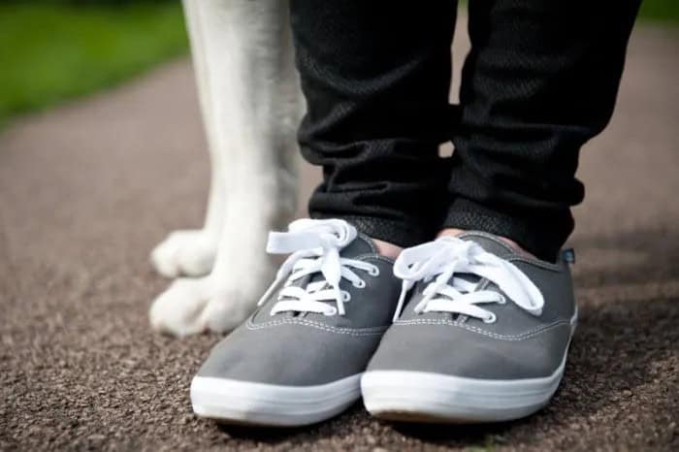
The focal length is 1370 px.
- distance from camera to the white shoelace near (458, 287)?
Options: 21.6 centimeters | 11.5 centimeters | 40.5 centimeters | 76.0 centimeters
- 76.0 centimeters
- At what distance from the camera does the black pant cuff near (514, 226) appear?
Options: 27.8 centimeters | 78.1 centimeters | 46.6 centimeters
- 78.1 centimeters
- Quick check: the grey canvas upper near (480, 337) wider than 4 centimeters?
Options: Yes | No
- Yes
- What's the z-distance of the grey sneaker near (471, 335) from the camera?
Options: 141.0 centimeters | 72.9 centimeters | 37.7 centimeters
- 72.9 centimeters
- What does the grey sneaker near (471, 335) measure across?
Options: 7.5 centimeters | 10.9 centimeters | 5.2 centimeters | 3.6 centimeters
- 10.9 centimeters
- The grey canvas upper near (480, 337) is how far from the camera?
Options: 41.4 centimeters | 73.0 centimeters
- 73.0 centimeters
